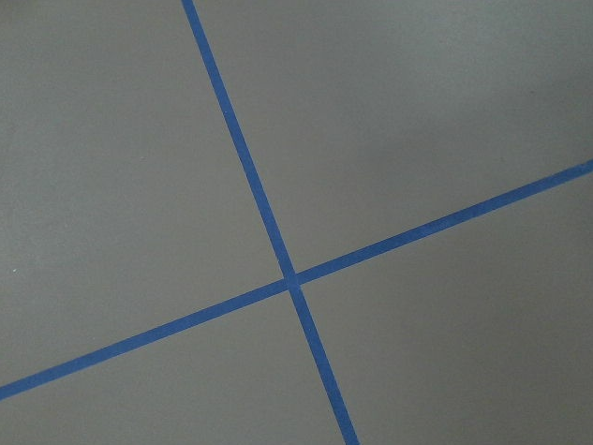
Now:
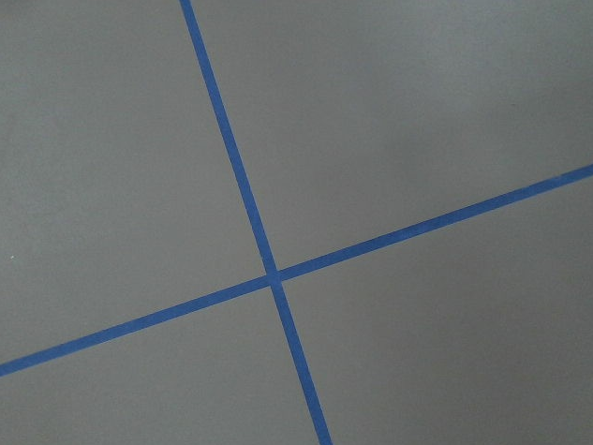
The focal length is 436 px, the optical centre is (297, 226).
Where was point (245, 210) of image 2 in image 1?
[259, 211]
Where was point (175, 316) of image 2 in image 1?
[189, 325]
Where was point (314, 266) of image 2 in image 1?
[334, 267]
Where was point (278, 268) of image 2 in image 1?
[296, 271]
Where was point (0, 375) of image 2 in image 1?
[4, 397]
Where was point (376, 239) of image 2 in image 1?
[397, 236]
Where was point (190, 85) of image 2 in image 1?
[196, 85]
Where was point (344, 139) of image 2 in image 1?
[358, 133]
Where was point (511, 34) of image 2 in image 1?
[525, 21]
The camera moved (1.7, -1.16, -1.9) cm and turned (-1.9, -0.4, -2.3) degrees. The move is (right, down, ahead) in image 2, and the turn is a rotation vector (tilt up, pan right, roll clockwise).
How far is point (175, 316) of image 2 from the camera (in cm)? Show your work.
Same point in image 1: (189, 325)
Lens distortion: small
Without the rotation = (189, 325) rotated by (1.9, 0.4, 2.3) degrees = (189, 305)
Parallax in x = 189 - 175 = 14 px
Pixels from centre = 189 - 297 = -108 px
Depth = (focal length * move right - pixels from centre * move ahead) / parallax = (436 * 1.7 - (-108) * (-1.9)) / 14 = (741.2 - 205.2) / 14 = 536 / 14 = 38.3 cm
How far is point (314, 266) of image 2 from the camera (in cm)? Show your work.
Same point in image 1: (334, 267)
Lens distortion: small
Without the rotation = (334, 267) rotated by (1.9, 0.4, 2.3) degrees = (336, 254)
Parallax in x = 336 - 314 = 22 px
Pixels from centre = 336 - 297 = 39 px
Depth = (focal length * move right - pixels from centre * move ahead) / parallax = (436 * 1.7 - 39 * (-1.9)) / 22 = (741.2 - (-74.1)) / 22 = 815.3 / 22 = 37.1 cm
